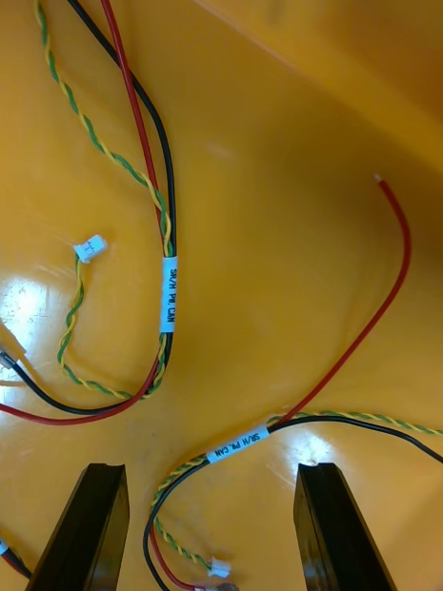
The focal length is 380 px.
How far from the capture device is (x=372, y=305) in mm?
128

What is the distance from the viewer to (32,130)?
10.2 cm

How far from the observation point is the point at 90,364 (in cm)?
12.6

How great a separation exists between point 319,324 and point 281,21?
89 mm

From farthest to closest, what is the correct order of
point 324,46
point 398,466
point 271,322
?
point 398,466 > point 271,322 > point 324,46

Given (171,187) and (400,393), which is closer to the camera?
(171,187)

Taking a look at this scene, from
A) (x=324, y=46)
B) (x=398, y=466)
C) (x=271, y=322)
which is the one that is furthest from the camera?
(x=398, y=466)

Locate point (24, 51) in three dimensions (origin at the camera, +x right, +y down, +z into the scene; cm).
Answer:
(-5.2, -6.4, 9.6)

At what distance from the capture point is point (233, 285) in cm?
12.1

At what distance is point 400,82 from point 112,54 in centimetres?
8.0

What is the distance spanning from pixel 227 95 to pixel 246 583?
0.196m

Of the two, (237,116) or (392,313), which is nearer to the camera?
(237,116)

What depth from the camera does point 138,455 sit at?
0.140m

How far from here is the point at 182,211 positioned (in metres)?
0.113

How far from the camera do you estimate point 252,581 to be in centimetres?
16.8

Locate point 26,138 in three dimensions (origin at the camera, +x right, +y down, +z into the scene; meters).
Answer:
(-0.055, -0.044, 0.103)

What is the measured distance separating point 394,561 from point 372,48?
20.4 centimetres

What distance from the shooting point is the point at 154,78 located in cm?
10.1

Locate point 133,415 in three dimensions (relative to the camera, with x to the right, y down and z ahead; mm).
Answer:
(-31, 43, 134)

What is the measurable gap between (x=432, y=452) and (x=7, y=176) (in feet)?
0.594

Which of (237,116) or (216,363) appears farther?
(216,363)

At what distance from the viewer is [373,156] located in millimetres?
112

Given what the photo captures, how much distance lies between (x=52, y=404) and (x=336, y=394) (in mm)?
101
